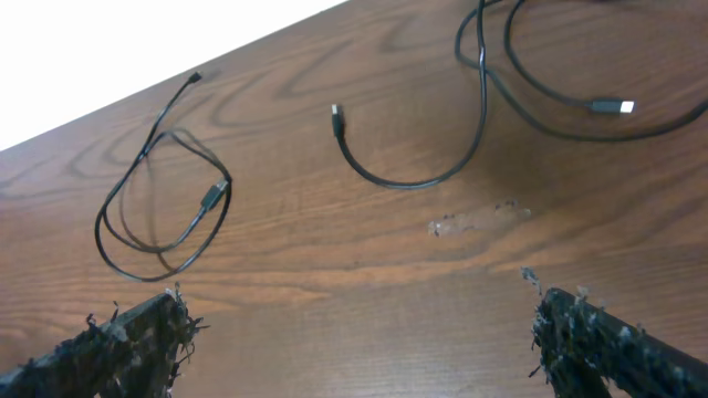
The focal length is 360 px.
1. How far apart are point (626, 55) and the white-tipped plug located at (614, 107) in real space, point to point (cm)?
5.3cm.
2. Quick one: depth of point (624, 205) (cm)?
26.3cm.
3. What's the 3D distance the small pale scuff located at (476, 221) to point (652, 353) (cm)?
24.3cm.
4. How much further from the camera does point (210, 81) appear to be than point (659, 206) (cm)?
24.0cm.
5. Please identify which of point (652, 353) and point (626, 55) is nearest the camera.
Point (652, 353).
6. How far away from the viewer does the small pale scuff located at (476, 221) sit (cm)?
30.0cm.
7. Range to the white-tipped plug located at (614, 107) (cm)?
28.1cm.
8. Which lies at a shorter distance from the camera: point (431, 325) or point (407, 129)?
Point (431, 325).
